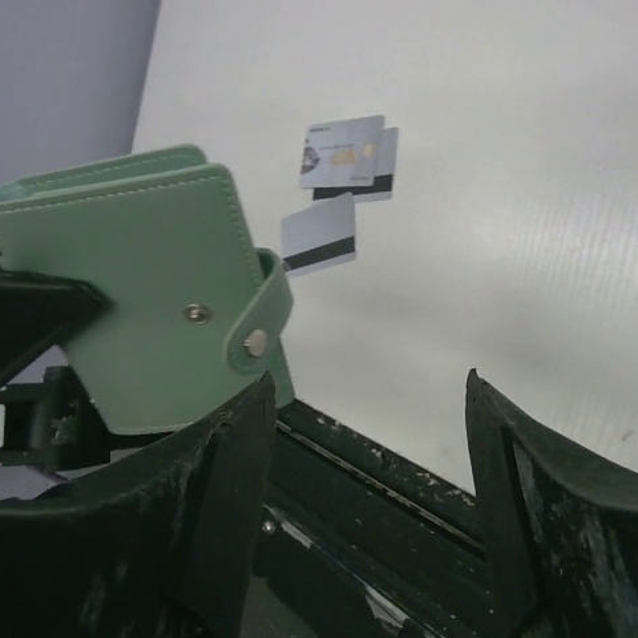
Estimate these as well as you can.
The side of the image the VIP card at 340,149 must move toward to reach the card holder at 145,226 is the left.
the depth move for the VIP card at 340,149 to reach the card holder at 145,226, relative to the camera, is closer
